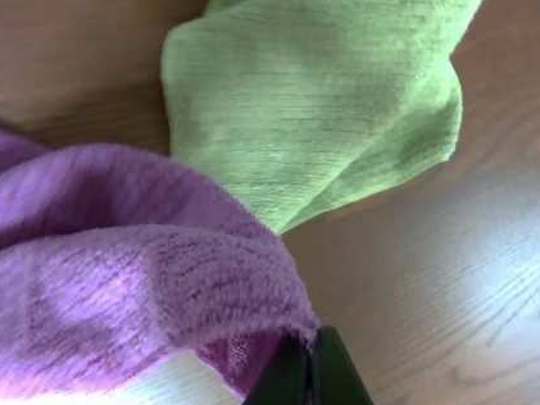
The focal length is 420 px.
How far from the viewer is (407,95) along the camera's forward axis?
0.250 m

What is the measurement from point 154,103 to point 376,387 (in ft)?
0.951

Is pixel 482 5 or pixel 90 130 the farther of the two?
pixel 482 5

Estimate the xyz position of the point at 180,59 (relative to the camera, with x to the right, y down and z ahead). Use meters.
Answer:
(-0.051, -0.083, 0.248)

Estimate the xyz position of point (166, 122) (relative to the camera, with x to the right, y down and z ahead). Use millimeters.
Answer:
(-65, -51, 272)

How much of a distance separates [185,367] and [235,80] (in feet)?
0.644

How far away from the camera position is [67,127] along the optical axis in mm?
255

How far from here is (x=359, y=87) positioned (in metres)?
0.247

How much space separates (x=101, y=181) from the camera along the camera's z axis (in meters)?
0.201

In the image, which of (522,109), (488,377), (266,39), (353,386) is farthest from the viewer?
(488,377)

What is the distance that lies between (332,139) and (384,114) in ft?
0.116

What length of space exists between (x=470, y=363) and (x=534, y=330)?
0.091 meters

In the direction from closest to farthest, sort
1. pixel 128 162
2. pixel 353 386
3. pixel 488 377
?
1. pixel 353 386
2. pixel 128 162
3. pixel 488 377

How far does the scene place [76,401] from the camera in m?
0.273

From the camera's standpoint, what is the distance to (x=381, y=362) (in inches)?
13.83

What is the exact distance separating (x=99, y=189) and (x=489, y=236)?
339 mm

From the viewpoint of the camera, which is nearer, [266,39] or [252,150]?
[266,39]

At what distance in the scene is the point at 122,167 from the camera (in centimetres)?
19.7

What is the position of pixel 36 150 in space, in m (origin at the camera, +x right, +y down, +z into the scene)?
(-0.130, -0.029, 0.244)

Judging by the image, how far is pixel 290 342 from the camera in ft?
0.272

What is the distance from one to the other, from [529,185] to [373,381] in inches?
9.54

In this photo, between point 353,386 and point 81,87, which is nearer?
point 353,386

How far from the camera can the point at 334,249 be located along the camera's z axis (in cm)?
32.3
